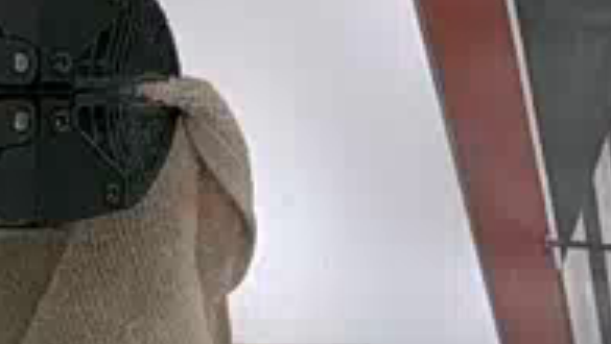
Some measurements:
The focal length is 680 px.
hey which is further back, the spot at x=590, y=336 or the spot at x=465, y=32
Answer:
Looks like the spot at x=590, y=336.
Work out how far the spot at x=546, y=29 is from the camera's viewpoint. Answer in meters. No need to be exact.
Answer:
Maybe 3.6 meters.
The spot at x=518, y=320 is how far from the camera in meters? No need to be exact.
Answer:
3.3 meters, roughly.
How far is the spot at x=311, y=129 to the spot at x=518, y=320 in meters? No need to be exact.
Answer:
Looks like 3.1 meters.
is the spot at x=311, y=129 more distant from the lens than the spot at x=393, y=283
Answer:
no
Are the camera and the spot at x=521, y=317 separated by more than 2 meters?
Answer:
yes
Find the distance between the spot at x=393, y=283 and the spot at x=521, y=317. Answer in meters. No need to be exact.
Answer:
About 2.9 meters.
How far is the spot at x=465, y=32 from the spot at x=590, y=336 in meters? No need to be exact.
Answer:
Around 2.8 meters, point to point.
